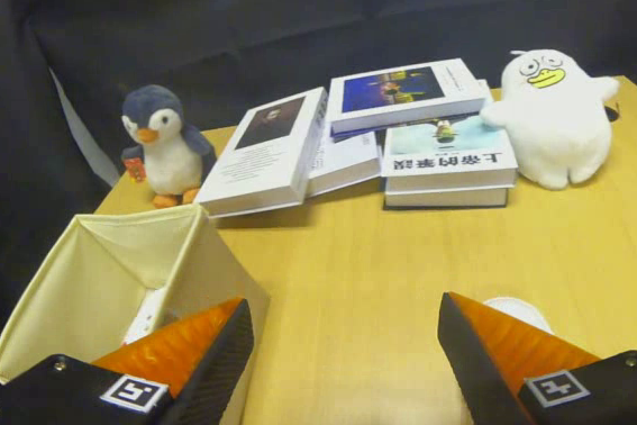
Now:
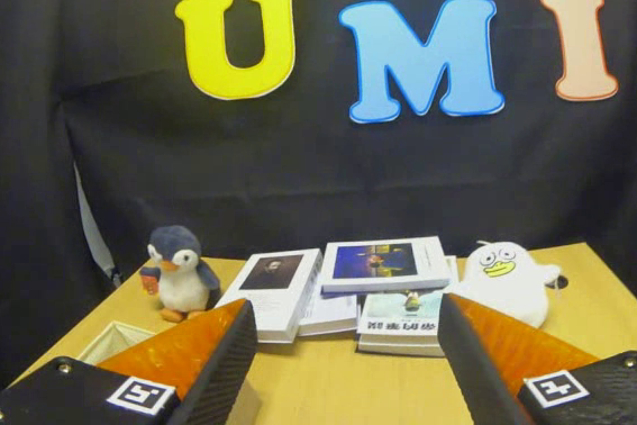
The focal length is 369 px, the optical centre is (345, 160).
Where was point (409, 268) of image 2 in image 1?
[433, 91]
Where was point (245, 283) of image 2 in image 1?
[241, 142]
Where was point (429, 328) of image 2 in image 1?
[470, 166]
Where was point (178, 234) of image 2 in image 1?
[152, 93]
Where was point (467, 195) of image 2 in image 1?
[487, 17]
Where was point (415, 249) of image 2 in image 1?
[436, 71]
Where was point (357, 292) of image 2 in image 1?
[374, 128]
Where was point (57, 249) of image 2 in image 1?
[50, 166]
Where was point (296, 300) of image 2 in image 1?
[300, 147]
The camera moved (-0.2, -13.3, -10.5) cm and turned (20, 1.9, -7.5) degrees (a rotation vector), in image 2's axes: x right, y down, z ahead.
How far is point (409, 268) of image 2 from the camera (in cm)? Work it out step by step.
Same point in image 1: (433, 91)
Lens distortion: too large to triangulate
Estimated depth ~ 65.6 cm
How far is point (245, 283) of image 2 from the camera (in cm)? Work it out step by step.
Same point in image 1: (241, 142)
Lens distortion: too large to triangulate
Estimated depth ~ 67.9 cm
